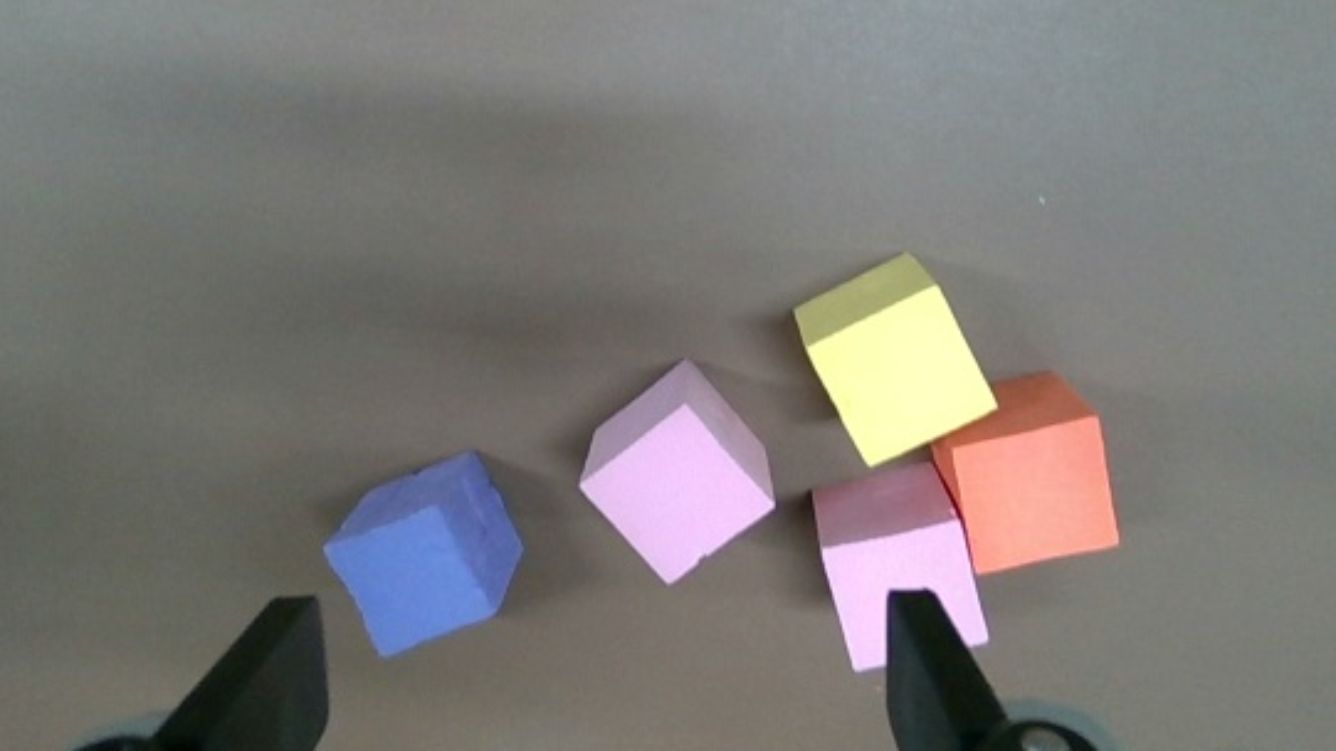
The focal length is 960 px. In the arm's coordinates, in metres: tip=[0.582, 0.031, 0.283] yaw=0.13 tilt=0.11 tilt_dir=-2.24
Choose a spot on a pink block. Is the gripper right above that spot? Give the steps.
Pink block: at (892, 534)
Where the gripper would land: (690, 266)
Offset right in the image: about 0.087 m
Offset up in the image: about -0.102 m
Image right, in the arm's axes = (cos(yaw), sin(yaw)) = (cos(0.13), sin(0.13)) = (0.992, 0.130)
Image up, in the arm's axes = (-sin(yaw), cos(yaw)) = (-0.130, 0.992)
Move = offset right * image right + offset up * image up = 0.087 * (0.992, 0.130) + (-0.102) * (-0.130, 0.992) = (0.100, -0.090) m
Target = tip + move = (0.582, 0.031) + (0.100, -0.090) = (0.682, -0.059) m
Distance to move = sqrt(0.100^2 + (-0.090)^2) = 0.135 m
Lined up (within 0.02 m)? 0.135 >= 0.02, so no
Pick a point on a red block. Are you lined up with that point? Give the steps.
Red block: at (1023, 473)
Where the gripper would land: (690, 266)
Offset right in the image: about 0.139 m
Offset up in the image: about -0.075 m
Image right, in the arm's axes = (cos(yaw), sin(yaw)) = (cos(0.13), sin(0.13)) = (0.992, 0.130)
Image up, in the arm's axes = (-sin(yaw), cos(yaw)) = (-0.130, 0.992)
Move = offset right * image right + offset up * image up = 0.139 * (0.992, 0.130) + (-0.075) * (-0.130, 0.992) = (0.148, -0.056) m
Target = tip + move = (0.582, 0.031) + (0.148, -0.056) = (0.730, -0.025) m
Distance to move = sqrt(0.148^2 + (-0.056)^2) = 0.158 m
Lined up (within 0.02 m)? 0.158 >= 0.02, so no
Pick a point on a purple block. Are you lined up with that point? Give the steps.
Purple block: at (425, 554)
Where the gripper would land: (690, 266)
Offset right in the image: about -0.112 m
Offset up in the image: about -0.115 m
Image right, in the arm's axes = (cos(yaw), sin(yaw)) = (cos(0.13), sin(0.13)) = (0.992, 0.130)
Image up, in the arm's axes = (-sin(yaw), cos(yaw)) = (-0.130, 0.992)
Move = offset right * image right + offset up * image up = -0.112 * (0.992, 0.130) + (-0.115) * (-0.130, 0.992) = (-0.096, -0.129) m
Target = tip + move = (0.582, 0.031) + (-0.096, -0.129) = (0.486, -0.098) m
Distance to move = sqrt((-0.096)^2 + (-0.129)^2) = 0.161 m
Lined up (within 0.02 m)? 0.161 >= 0.02, so no
